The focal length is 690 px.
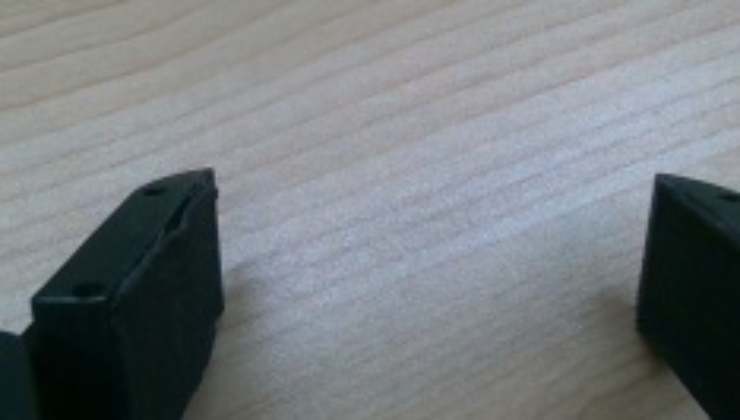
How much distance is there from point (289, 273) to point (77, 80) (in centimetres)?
5.7

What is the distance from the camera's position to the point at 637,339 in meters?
0.105

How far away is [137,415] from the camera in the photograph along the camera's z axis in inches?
2.69

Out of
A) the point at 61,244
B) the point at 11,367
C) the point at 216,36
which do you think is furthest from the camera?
the point at 216,36

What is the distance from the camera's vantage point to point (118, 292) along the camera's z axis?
65mm

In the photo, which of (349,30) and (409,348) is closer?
(409,348)

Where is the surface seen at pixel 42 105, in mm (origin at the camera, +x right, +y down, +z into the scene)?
(-60, -19, 125)

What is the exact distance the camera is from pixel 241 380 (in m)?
0.102

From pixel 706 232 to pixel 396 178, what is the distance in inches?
2.08

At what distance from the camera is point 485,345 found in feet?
0.344

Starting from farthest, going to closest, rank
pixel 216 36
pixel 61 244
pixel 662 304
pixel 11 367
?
pixel 216 36, pixel 61 244, pixel 662 304, pixel 11 367

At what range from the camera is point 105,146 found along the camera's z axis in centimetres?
12.1

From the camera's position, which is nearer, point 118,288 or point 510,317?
point 118,288

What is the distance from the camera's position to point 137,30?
13.3cm

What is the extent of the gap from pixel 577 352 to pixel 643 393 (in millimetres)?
11

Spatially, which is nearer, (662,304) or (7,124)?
(662,304)

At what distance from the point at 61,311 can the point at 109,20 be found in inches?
3.45

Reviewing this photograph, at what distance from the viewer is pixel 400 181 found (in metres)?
0.118

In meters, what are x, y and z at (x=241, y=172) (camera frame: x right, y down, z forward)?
(-0.022, -0.007, 0.119)

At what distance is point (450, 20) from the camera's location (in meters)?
0.135

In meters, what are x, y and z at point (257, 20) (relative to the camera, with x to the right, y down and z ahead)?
(-0.022, -0.038, 0.135)

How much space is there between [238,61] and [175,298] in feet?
0.213

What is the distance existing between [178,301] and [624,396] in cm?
6.5
